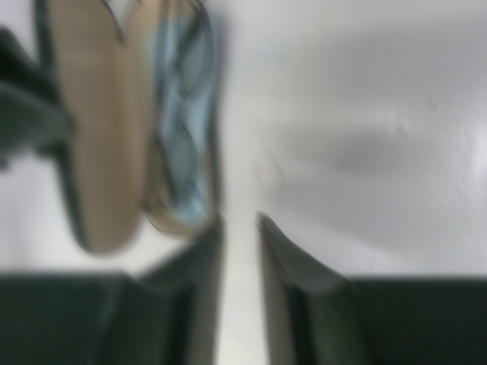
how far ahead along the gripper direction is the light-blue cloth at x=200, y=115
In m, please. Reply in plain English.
About 0.074 m along the axis.

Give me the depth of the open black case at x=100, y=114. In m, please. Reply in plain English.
About 0.179 m from the camera.

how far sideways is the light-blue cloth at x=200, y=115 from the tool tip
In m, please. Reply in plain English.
0.027 m to the left or so.

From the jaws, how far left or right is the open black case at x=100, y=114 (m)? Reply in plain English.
Probably 0.086 m to the left.

